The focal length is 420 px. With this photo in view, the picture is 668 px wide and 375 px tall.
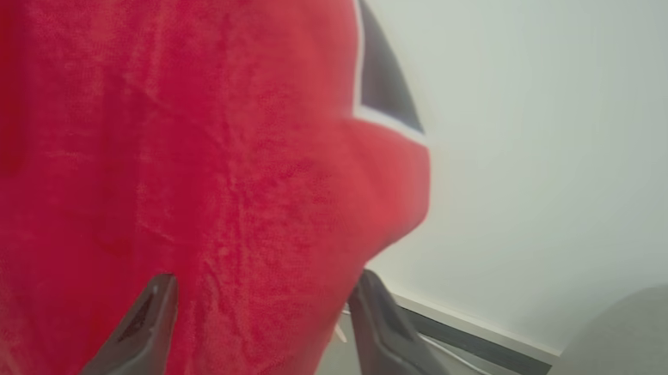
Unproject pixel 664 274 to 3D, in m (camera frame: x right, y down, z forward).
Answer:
(0.418, 0.113, 0.598)

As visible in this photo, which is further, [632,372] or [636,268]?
[636,268]

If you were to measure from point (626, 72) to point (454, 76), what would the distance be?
7.12 inches

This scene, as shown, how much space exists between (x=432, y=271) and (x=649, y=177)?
1.021 feet

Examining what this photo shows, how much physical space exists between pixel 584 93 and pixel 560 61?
47 millimetres

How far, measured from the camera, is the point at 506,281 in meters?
0.69

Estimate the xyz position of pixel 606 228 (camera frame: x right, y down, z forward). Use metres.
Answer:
(0.347, 0.056, 0.605)

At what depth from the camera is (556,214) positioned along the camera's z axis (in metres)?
0.62

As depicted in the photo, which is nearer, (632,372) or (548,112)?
(632,372)

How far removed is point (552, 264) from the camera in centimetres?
65.5

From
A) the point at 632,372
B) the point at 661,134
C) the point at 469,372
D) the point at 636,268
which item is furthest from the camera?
the point at 469,372

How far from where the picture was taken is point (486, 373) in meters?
0.75

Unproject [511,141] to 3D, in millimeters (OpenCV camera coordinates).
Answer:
(226, -58, 613)

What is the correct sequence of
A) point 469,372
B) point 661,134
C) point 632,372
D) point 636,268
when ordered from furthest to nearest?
point 469,372 > point 636,268 > point 661,134 > point 632,372

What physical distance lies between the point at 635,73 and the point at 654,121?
0.06m

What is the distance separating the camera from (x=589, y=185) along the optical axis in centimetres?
59.4

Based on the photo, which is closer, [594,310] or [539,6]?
[539,6]

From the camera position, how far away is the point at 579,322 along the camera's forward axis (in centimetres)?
67.3

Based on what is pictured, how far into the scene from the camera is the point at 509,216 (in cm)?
65.3

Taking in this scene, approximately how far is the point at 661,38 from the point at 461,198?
0.915ft

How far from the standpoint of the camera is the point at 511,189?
0.64 m

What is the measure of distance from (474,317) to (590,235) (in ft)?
0.74

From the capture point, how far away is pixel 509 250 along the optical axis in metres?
0.67
